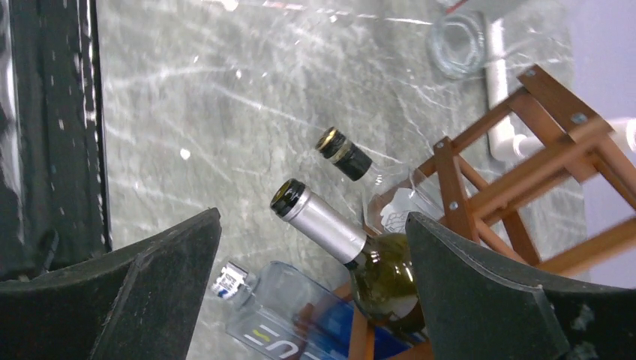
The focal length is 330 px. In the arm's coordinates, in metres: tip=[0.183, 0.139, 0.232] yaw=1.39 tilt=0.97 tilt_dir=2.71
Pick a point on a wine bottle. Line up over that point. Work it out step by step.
Wine bottle: pixel (374, 256)
Spot straight below the gripper: (278, 211)
Gap right in the picture ≈ 0.069 m
Gap up in the picture ≈ -0.033 m
Picture right, in the arm's axes = (cos(yaw), sin(yaw)) = (cos(1.39), sin(1.39)) = (0.180, 0.984)
Picture up, in the arm's axes = (-sin(yaw), cos(yaw)) = (-0.984, 0.180)
Move = gap right × picture right + gap up × picture up = 0.069 × (0.180, 0.984) + (-0.033) × (-0.984, 0.180) = (0.045, 0.062) m
Target = tip + move = (0.183, 0.139) + (0.045, 0.062) = (0.228, 0.201) m
Length of the move = √(0.045² + 0.062²) = 0.077 m
Lined up before moving (within 0.02 m)? 0.077 ≥ 0.02, so no
